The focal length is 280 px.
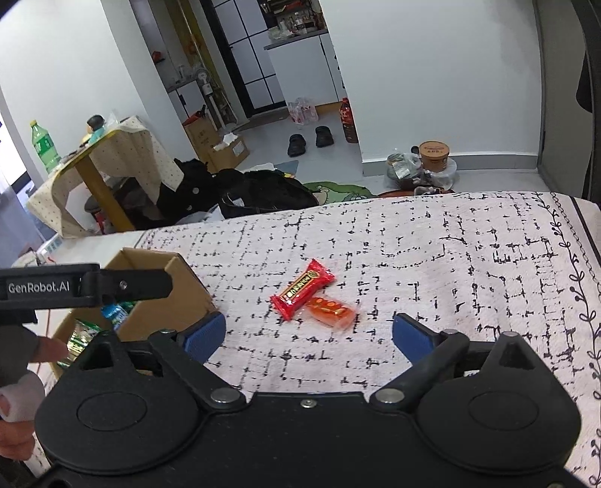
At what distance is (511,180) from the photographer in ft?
3.38

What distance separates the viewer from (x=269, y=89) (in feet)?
9.16

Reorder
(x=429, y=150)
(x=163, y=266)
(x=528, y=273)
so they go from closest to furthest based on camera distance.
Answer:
(x=528, y=273), (x=163, y=266), (x=429, y=150)

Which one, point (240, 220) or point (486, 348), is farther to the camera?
point (240, 220)

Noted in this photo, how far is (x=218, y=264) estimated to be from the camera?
41.7 centimetres

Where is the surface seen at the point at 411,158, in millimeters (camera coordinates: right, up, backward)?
(451, 388, -1121)

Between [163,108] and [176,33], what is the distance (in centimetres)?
182.0

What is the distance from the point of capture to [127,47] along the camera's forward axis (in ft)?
3.63

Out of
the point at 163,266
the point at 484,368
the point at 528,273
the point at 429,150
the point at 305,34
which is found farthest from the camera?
the point at 305,34

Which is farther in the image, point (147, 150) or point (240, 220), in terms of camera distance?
point (147, 150)

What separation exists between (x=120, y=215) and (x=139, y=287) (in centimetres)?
109.6

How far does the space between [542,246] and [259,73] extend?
126.81 inches

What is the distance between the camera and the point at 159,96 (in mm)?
1426

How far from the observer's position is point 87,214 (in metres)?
1.35

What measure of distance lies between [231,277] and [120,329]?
7.32 inches

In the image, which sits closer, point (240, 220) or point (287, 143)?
point (240, 220)

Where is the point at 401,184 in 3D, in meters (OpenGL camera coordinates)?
(0.408, 0.279, -1.160)

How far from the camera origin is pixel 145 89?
1310mm

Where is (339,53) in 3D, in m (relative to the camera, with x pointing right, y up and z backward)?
(0.135, 0.823, -0.978)

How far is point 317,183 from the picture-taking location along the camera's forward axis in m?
1.44

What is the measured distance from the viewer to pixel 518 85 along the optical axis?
80.7 cm

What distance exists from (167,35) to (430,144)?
3.02 meters

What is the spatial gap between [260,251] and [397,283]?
0.21 metres
